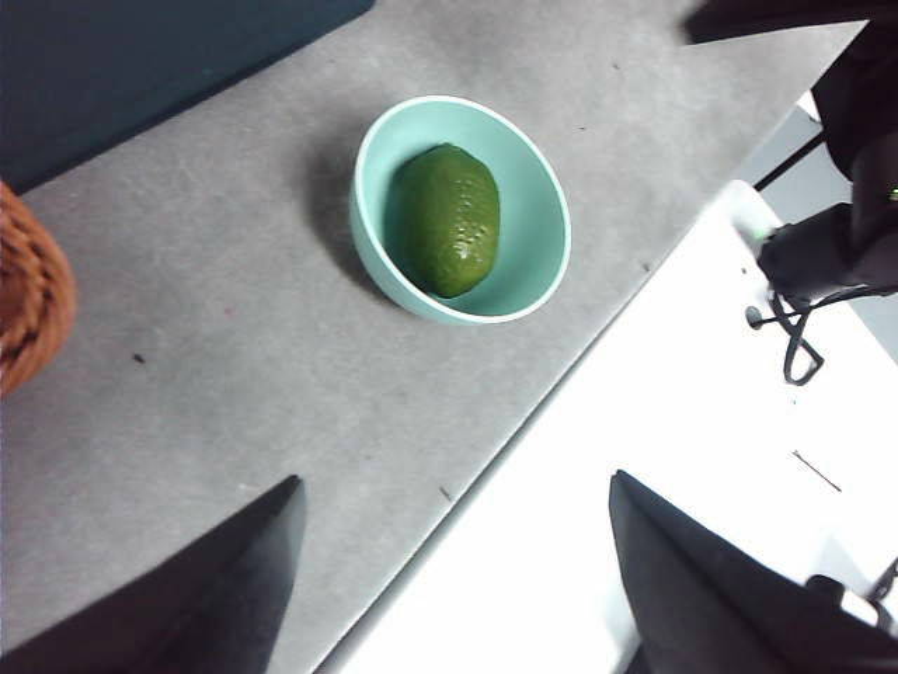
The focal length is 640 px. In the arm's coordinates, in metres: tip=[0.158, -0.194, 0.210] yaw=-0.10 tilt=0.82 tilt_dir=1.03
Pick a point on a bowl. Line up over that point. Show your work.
Bowl: pixel (535, 221)
Going straight down, the gripper lands at: (282, 544)
Offset right in the image ≈ 0.114 m
Offset up in the image ≈ 0.172 m
Image right, in the arm's axes = (cos(yaw), sin(yaw)) = (cos(-0.10), sin(-0.10)) = (0.995, -0.100)
Image up, in the arm's axes = (-sin(yaw), cos(yaw)) = (0.100, 0.995)
Move = offset right · image right + offset up · image up = 0.114 · (0.995, -0.100) + 0.172 · (0.100, 0.995) = (0.131, 0.160) m
Target = tip + move = (0.158, -0.194) + (0.131, 0.160) = (0.289, -0.034) m
Length of the move = √(0.131² + 0.160²) = 0.207 m
Lined up to begin with (within 0.02 m)? 0.207 ≥ 0.02, so no
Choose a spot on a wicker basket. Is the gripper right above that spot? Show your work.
Wicker basket: pixel (38, 295)
Going straight down, the gripper lands at: (282, 544)
Offset right in the image ≈ -0.099 m
Offset up in the image ≈ 0.073 m
Image right, in the arm's axes = (cos(yaw), sin(yaw)) = (cos(-0.10), sin(-0.10)) = (0.995, -0.100)
Image up, in the arm's axes = (-sin(yaw), cos(yaw)) = (0.100, 0.995)
Move = offset right · image right + offset up · image up = -0.099 · (0.995, -0.100) + 0.073 · (0.100, 0.995) = (-0.091, 0.083) m
Target = tip + move = (0.158, -0.194) + (-0.091, 0.083) = (0.067, -0.111) m
Length of the move = √((-0.091)² + 0.083²) = 0.123 m
Lined up (within 0.02 m)? 0.123 ≥ 0.02, so no
